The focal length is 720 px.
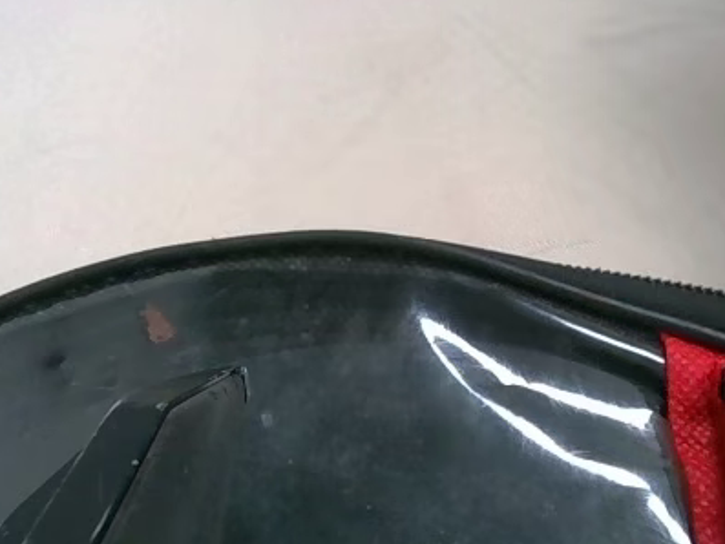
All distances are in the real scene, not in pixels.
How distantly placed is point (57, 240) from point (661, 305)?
0.418 feet

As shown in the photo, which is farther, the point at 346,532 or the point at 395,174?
the point at 395,174

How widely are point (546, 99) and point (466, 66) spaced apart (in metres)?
0.024

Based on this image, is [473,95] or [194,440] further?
[473,95]

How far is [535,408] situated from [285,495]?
40 mm

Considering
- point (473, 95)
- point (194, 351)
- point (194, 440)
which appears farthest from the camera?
point (473, 95)

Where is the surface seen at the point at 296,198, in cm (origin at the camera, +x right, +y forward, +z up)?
(-1.4, 16.3, 1.6)

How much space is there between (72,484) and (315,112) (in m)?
0.129

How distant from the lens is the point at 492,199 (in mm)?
152

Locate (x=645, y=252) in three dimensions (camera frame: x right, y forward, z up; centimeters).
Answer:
(5.4, 13.5, 0.4)

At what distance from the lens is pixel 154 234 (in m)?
0.163

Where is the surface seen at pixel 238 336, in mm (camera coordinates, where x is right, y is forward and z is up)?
(-21, 124, -11)

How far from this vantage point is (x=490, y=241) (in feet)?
0.477

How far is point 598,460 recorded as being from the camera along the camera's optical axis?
0.100m

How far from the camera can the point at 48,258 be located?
0.162 meters

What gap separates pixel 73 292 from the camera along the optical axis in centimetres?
13.0

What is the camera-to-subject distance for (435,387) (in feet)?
0.366

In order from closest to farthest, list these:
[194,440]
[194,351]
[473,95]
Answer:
[194,440]
[194,351]
[473,95]

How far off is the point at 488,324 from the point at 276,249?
3.9cm

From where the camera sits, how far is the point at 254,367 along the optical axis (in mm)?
121

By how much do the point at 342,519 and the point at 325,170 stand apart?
86mm

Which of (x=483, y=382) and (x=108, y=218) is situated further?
(x=108, y=218)

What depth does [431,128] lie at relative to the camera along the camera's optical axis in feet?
0.557
